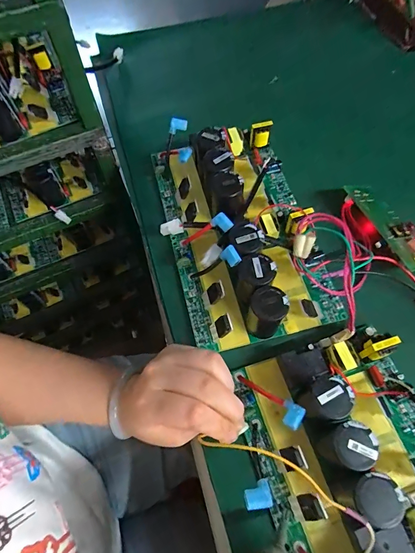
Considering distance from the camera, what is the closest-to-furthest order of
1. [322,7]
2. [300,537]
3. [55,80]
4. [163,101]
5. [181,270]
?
1. [300,537]
2. [181,270]
3. [55,80]
4. [163,101]
5. [322,7]

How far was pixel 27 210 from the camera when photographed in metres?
0.47

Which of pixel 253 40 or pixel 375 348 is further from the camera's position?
pixel 253 40

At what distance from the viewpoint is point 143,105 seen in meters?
0.44

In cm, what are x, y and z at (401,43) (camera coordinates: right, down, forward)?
(26.9, -32.3, 46.6)

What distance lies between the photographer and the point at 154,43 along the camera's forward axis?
19.65 inches

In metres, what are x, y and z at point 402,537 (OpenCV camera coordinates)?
(0.128, 0.171, 0.220)

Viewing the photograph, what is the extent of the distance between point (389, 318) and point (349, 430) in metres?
0.13

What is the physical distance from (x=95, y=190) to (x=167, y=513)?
0.46 m

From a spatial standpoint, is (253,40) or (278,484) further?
(253,40)

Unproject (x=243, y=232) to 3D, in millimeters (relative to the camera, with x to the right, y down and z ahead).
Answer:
(31, -37, 287)

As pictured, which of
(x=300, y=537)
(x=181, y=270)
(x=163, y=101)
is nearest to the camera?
(x=300, y=537)

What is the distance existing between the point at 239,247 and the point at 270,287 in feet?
0.14

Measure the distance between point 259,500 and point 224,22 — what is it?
58.4cm

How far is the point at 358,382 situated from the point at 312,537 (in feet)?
0.39

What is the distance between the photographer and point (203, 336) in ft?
0.98

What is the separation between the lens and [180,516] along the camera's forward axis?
448mm

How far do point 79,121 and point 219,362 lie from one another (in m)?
0.31

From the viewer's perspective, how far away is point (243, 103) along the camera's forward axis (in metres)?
0.47

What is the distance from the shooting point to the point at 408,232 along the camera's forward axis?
322mm

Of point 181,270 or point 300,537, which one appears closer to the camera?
point 300,537

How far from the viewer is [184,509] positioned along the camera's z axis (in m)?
0.45

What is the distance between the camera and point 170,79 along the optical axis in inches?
18.18
